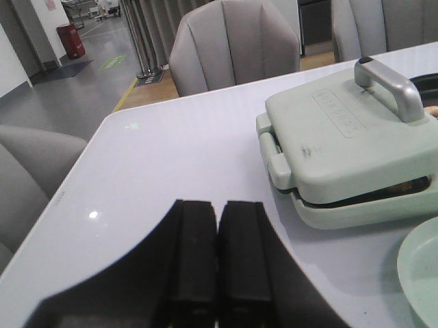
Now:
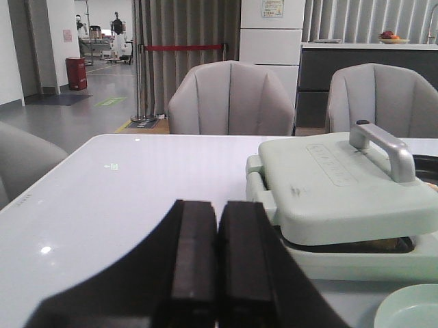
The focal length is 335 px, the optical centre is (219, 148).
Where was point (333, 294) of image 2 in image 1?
[356, 238]
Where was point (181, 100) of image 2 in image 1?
[180, 55]
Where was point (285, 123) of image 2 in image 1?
[291, 53]
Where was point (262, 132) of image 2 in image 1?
[269, 69]
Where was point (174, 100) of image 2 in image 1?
[174, 57]
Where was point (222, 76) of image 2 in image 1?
[215, 18]
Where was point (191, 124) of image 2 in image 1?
[196, 78]
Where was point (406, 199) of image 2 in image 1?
[416, 141]
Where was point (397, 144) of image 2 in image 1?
[402, 83]
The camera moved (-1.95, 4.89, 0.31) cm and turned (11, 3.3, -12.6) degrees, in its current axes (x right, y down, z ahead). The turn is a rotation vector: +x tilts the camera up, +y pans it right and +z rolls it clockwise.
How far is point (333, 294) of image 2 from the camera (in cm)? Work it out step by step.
Match in image 1: (356, 238)
Lens distortion: small
Without the rotation = (356, 238) rotated by (-11, -3.3, 12.6) degrees = (313, 337)
Disparity in y = 337 - 294 = 43 px
Pixels from centre = 337 - 148 = 189 px
Depth = (focal length * move down - pixels from centre * move ahead) / disparity = (335 * 4.89 - 189 * 0.31) / 43 = (1638.15 - 58.59) / 43 = 1579.56 / 43 = 36.7 cm
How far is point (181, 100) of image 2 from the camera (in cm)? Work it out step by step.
Match in image 1: (180, 55)
Lens distortion: small
Without the rotation = (180, 55) rotated by (-11, -3.3, 12.6) degrees = (176, 113)
Disparity in y = 113 - 100 = 13 px
Pixels from centre = 113 - 148 = -35 px
Depth = (focal length * move down - pixels from centre * move ahead) / disparity = (335 * 4.89 - (-35) * 0.31) / 13 = (1638.15 - (-10.85)) / 13 = 1649 / 13 = 126.8 cm
